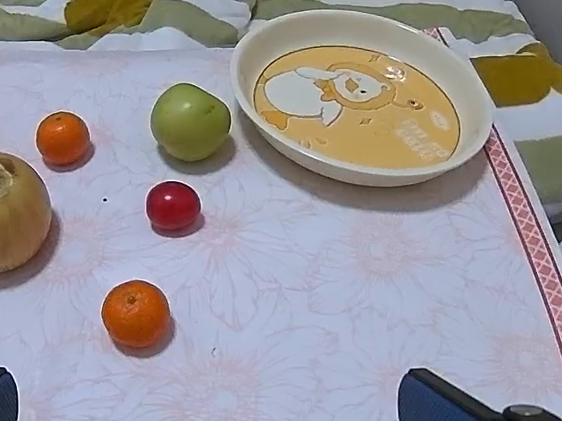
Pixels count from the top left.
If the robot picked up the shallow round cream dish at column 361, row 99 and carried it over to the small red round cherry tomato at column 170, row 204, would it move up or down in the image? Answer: Down
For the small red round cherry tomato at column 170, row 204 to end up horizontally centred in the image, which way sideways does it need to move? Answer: Right
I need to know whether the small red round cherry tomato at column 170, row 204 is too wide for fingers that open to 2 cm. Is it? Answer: Yes
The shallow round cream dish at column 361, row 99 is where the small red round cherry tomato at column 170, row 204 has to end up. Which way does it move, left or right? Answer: Right
